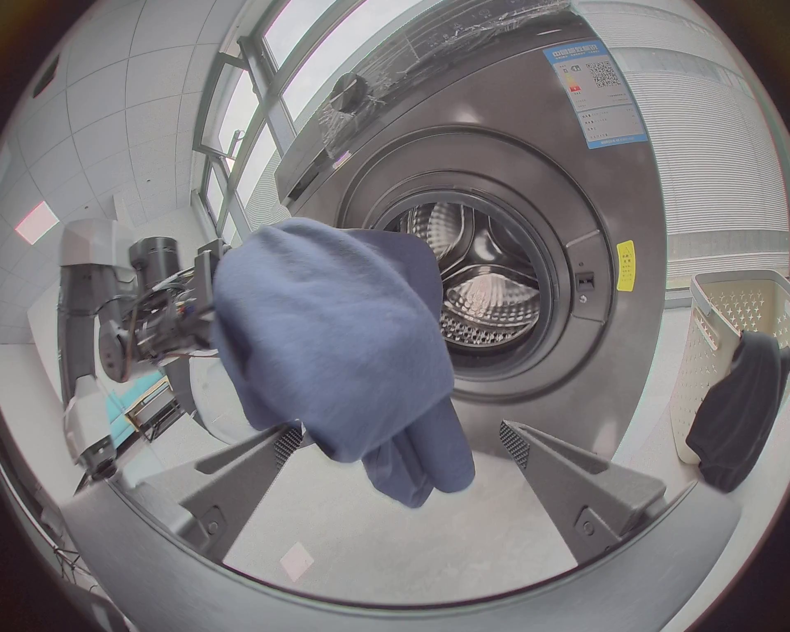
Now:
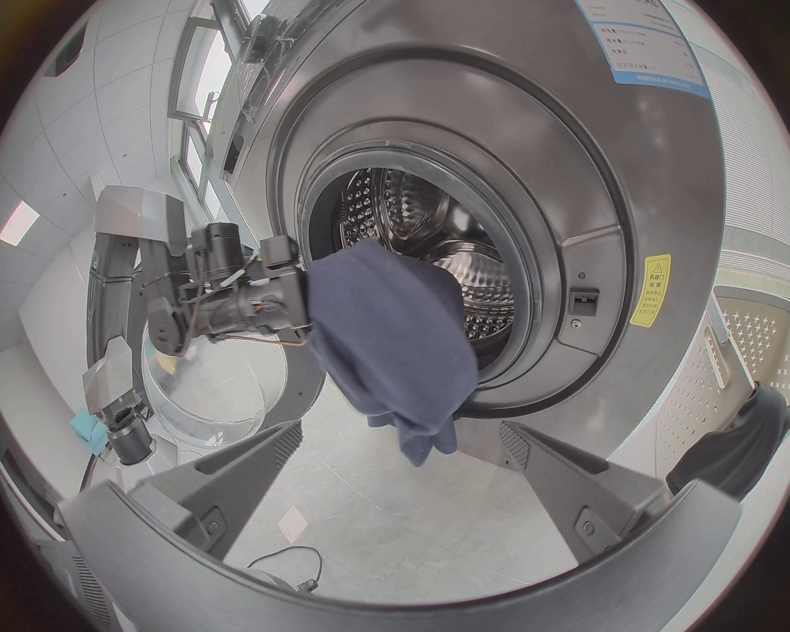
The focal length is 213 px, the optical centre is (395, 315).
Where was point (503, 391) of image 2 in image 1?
[535, 372]
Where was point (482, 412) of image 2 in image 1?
[521, 398]
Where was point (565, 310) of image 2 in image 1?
[574, 290]
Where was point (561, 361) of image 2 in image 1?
[578, 331]
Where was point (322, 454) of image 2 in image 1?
[350, 473]
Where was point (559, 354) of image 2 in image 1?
[576, 326]
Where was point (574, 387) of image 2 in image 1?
[590, 352]
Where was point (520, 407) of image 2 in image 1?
[550, 384]
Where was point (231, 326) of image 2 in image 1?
moved
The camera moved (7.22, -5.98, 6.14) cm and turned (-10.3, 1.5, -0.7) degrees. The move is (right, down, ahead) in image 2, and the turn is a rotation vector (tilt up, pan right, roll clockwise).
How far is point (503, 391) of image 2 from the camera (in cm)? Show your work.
In image 1: (535, 372)
Lens distortion: too large to triangulate
Depth by eye ≈ 24.2 cm
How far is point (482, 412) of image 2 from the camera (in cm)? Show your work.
In image 1: (521, 398)
Lens distortion: too large to triangulate
Depth by eye ≈ 29.5 cm
